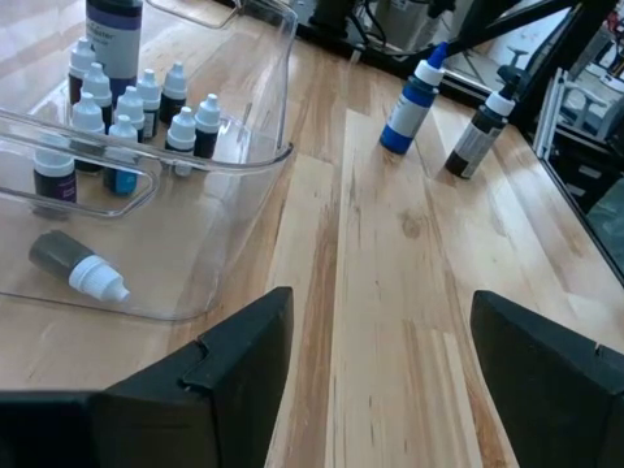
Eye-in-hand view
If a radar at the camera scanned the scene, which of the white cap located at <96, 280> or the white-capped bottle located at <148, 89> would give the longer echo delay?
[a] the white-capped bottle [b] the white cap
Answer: a
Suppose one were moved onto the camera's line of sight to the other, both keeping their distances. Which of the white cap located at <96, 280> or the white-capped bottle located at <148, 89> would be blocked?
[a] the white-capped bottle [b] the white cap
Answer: a
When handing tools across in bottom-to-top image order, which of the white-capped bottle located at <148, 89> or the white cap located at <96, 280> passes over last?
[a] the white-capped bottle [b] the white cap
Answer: a
